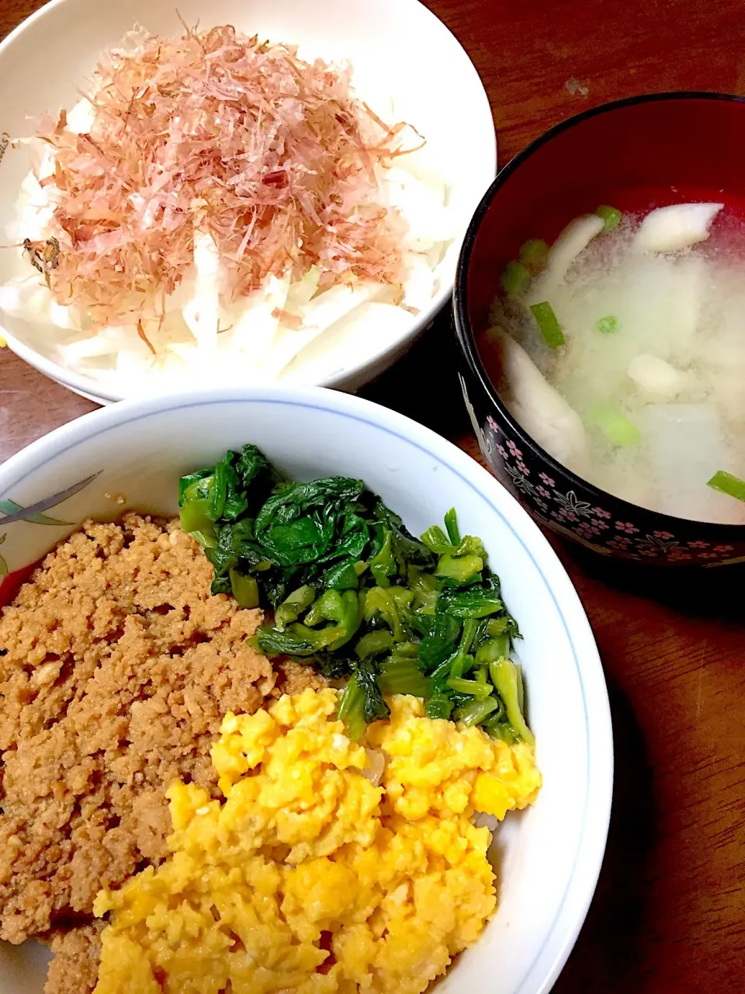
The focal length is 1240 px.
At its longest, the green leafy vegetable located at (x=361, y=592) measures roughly 100 mm.
